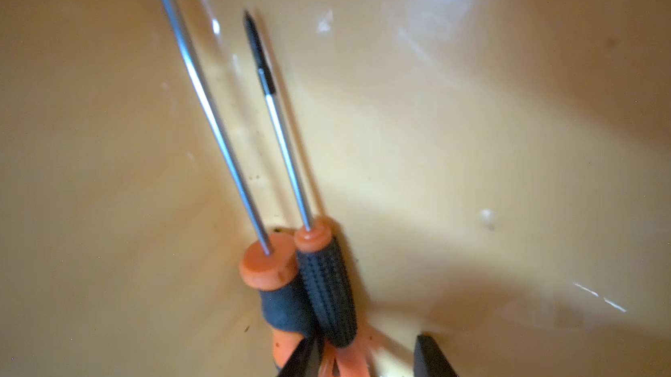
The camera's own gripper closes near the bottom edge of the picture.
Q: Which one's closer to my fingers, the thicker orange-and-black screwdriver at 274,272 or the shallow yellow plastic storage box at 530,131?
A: the thicker orange-and-black screwdriver
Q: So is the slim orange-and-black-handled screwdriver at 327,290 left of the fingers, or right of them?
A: left
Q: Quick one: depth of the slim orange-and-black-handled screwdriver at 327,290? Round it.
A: 9 cm
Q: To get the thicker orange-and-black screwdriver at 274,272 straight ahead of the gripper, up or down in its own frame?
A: up
